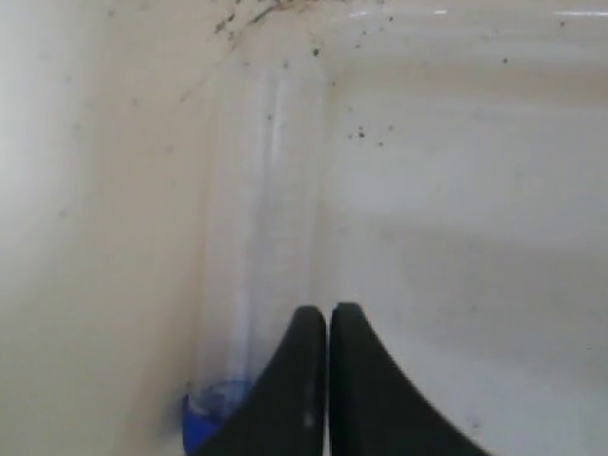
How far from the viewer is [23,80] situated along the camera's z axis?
105mm

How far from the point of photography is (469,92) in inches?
5.54

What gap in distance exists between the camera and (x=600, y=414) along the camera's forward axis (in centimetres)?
14.3

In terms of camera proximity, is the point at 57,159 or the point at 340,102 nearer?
the point at 57,159

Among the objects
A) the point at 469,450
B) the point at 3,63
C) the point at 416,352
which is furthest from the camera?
the point at 416,352

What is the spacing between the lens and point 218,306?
0.17 meters

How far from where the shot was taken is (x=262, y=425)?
0.08 metres

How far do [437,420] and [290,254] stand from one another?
0.299 feet

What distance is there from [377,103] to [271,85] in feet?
0.09

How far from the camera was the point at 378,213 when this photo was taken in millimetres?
155

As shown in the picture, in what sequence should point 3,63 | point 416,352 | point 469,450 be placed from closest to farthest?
1. point 469,450
2. point 3,63
3. point 416,352

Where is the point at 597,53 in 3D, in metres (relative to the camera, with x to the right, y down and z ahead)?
(0.065, -0.039, 0.128)

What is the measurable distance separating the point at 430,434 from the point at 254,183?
0.333 ft

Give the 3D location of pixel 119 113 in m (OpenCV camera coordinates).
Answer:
(-0.040, -0.025, 0.130)

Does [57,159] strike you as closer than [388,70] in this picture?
Yes

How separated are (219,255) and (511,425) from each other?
8.8cm

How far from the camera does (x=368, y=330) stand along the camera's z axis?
105 millimetres

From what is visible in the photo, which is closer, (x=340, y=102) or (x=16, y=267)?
(x=16, y=267)

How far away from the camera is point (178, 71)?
141 mm

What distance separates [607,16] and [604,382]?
0.276 feet

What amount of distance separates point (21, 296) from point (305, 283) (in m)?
0.07

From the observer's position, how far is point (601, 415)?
0.470ft

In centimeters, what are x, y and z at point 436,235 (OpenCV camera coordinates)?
(3.4, 0.2, 15.0)
